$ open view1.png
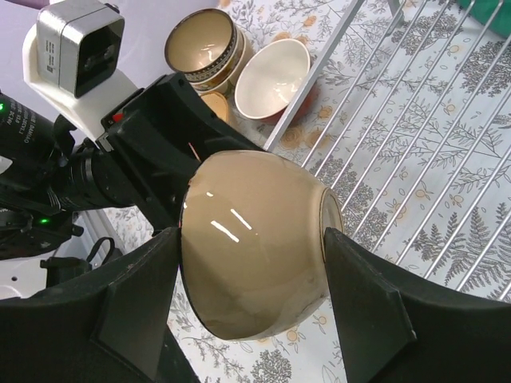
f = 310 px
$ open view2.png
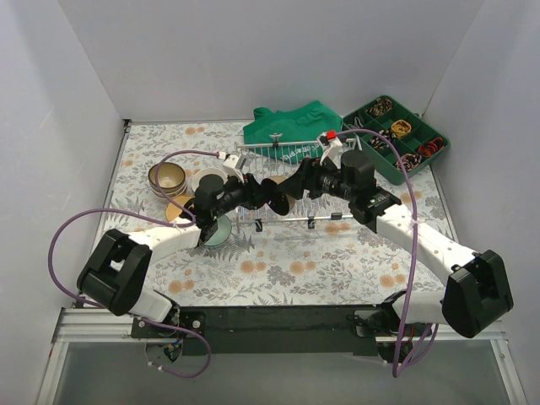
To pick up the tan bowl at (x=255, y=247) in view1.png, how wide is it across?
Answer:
Approx. 6.8cm
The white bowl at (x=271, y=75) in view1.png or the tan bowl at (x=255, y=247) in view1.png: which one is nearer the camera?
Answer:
The tan bowl
